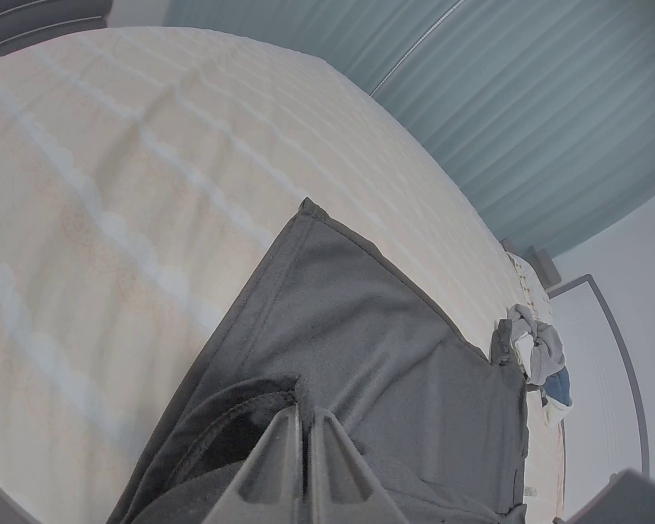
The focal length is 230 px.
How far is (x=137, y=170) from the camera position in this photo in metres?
0.134

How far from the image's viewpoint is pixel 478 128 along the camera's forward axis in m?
1.173

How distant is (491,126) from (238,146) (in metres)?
1.566

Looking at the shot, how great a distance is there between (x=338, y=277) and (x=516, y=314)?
648mm

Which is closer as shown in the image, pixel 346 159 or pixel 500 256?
pixel 346 159

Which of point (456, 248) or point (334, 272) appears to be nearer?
point (334, 272)

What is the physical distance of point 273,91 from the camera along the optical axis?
1.151 ft

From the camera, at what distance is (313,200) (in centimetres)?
24.1

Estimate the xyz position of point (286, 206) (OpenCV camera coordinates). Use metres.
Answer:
(-0.037, -0.052, 0.211)

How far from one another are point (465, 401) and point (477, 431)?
0.046 m

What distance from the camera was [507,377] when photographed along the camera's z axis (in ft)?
1.104

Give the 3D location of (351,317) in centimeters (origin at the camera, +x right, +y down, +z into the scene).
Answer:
(1.9, 4.3, 18.0)

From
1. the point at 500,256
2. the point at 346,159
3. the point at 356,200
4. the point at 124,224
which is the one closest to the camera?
the point at 124,224

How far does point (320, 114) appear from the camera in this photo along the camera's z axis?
1.347 feet

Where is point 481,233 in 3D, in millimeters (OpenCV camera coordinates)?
(628, -131, 869)

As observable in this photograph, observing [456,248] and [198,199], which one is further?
[456,248]

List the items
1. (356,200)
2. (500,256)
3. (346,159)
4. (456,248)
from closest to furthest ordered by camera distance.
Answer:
1. (356,200)
2. (346,159)
3. (456,248)
4. (500,256)

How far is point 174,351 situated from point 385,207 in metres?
0.321

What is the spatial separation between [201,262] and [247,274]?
0.032 metres

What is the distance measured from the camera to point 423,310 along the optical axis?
25.3 centimetres

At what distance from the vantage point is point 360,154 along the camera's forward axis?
1.339 ft

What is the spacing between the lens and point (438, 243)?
421 millimetres

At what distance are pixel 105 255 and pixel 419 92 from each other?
158.8 centimetres
